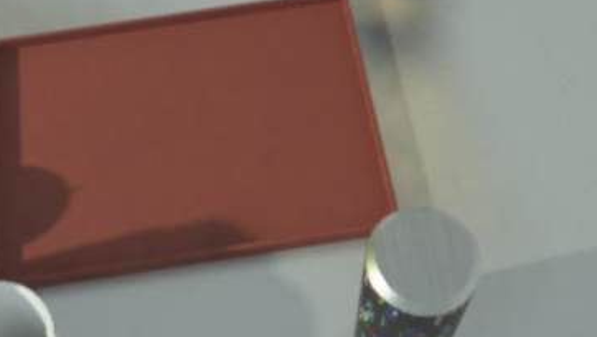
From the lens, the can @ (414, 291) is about 42.8 centimetres away.
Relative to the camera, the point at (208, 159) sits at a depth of 60.5 centimetres.
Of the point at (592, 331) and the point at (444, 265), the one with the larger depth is the point at (592, 331).
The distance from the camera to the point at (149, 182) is 59.8 centimetres.
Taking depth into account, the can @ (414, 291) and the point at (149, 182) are 23.0 centimetres apart.
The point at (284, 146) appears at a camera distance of 60.8 centimetres.
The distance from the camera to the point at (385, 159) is 59.2 centimetres.
